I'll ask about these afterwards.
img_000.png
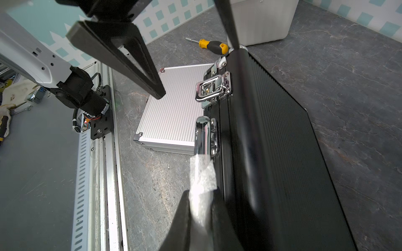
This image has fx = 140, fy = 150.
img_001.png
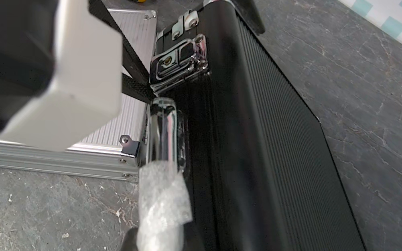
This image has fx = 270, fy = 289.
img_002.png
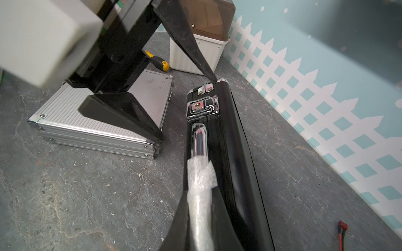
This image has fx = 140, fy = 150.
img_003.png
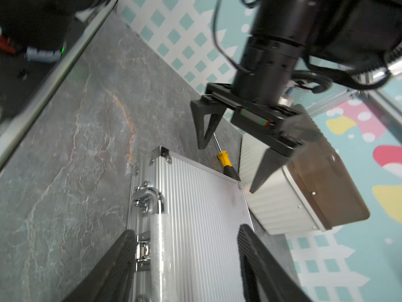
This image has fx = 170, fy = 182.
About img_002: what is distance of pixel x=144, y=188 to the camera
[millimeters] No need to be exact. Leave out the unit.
267
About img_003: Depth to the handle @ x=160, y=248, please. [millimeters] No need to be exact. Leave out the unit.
142
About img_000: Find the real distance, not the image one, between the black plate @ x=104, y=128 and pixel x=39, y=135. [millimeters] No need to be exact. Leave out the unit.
292
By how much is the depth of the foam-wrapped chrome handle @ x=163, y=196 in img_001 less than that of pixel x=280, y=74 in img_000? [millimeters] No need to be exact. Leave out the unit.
276
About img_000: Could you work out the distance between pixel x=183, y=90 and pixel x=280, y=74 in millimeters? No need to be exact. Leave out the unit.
249
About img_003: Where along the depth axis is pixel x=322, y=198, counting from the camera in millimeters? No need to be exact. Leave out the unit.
394
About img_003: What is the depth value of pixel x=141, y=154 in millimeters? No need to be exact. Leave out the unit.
252
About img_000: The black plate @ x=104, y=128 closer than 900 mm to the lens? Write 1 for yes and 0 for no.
1
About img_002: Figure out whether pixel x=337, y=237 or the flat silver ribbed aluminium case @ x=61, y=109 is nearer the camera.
flat silver ribbed aluminium case @ x=61, y=109
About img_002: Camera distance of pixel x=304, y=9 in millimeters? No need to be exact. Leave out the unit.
416
